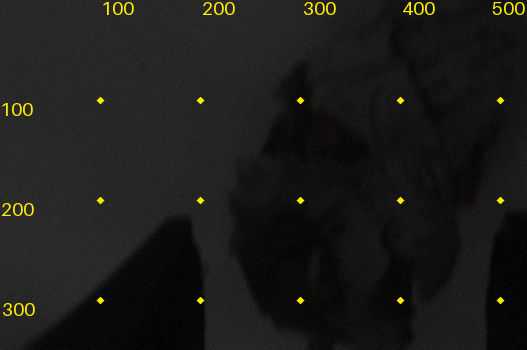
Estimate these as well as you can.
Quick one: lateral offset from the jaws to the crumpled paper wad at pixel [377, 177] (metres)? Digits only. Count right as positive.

0.005

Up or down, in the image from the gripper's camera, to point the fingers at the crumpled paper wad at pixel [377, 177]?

up

